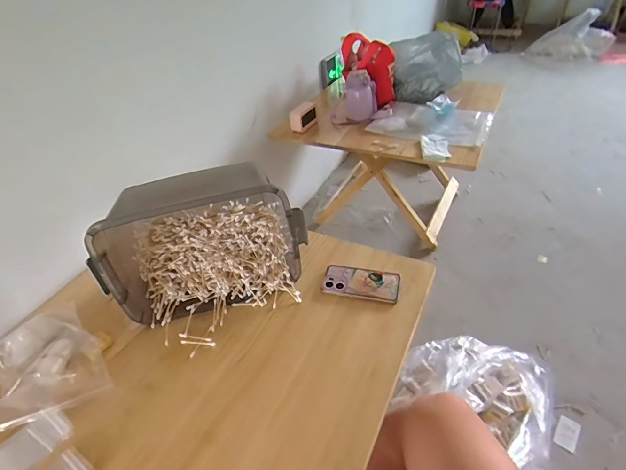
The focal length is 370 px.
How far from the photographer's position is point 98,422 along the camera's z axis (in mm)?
623

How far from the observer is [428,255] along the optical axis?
169.5 centimetres

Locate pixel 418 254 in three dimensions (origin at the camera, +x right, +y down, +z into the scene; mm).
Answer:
(512, 95, 1777)

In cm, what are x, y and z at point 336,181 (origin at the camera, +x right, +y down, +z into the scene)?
(13.9, -32.0, 219.7)

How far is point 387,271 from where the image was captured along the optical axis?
813mm

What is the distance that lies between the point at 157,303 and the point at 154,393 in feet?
0.621

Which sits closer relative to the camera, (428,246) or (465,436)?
(465,436)

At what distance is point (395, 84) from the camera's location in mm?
1668

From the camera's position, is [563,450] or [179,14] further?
[179,14]

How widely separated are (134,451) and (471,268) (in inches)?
58.94

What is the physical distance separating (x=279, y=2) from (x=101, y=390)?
152.8cm

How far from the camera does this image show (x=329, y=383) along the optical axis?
0.626m

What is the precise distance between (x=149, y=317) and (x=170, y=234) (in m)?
0.183

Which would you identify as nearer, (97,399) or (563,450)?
(97,399)

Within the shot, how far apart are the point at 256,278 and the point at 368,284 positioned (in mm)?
239

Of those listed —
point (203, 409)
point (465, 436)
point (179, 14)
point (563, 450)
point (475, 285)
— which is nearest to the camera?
point (465, 436)

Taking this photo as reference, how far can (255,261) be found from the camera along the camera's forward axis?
31.39 inches

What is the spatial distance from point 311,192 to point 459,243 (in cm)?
79.6

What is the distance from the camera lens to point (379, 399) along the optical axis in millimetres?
607

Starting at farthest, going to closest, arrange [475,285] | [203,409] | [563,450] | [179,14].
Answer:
[475,285] → [179,14] → [563,450] → [203,409]

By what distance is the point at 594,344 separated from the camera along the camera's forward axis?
1.466m

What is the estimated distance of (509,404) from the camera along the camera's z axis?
1042mm

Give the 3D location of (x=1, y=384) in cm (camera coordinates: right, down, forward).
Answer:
(-58.4, 28.1, 68.7)
